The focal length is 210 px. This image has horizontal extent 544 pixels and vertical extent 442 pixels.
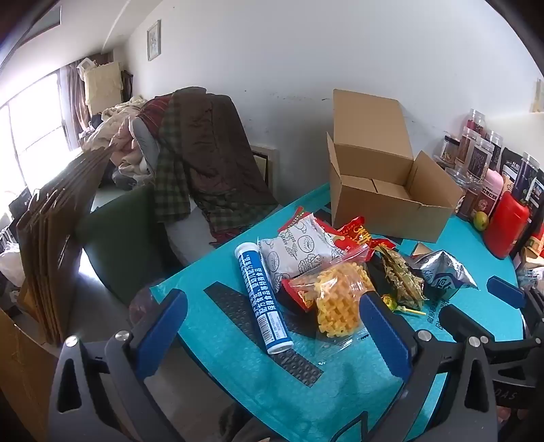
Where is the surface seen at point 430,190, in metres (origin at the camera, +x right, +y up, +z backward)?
(0.356, 0.087, -0.361)

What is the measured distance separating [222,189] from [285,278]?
62.7 centimetres

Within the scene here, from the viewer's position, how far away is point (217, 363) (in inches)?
7.07

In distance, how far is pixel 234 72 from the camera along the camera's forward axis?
0.834 metres

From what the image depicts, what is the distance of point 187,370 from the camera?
2.435 feet

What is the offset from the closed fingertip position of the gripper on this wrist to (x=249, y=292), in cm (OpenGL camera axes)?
(-2.5, -3.8, -10.4)

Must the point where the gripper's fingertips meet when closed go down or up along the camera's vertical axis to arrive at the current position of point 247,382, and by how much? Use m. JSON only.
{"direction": "down", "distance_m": 0.118}

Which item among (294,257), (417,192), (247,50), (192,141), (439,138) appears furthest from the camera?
(247,50)

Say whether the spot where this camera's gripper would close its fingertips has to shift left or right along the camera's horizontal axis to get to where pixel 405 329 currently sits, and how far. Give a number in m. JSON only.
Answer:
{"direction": "right", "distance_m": 0.056}

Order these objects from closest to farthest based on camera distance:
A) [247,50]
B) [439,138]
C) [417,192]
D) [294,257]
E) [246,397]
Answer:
1. [246,397]
2. [294,257]
3. [417,192]
4. [439,138]
5. [247,50]

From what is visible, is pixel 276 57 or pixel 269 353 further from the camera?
pixel 276 57

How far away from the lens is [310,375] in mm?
176

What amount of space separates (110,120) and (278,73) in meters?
1.440

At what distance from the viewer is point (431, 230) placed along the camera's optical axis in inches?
12.08

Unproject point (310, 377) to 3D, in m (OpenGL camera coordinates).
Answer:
(0.041, -0.153, -0.174)

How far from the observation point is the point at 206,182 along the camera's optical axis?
2.439 feet

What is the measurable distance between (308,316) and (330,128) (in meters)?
0.719

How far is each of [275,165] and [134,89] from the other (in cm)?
229.4

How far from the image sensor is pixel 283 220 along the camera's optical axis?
0.367 metres

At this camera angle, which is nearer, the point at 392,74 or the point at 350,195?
the point at 350,195

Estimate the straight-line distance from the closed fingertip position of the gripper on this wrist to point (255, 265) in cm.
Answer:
12.5

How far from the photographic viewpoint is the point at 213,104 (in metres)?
0.706

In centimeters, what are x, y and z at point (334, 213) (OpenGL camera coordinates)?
(10.9, 2.8, -34.5)

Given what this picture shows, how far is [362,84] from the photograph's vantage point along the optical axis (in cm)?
53.8

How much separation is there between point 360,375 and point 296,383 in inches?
2.79

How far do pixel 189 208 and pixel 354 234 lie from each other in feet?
1.930

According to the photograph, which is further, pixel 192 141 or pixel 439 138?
pixel 192 141
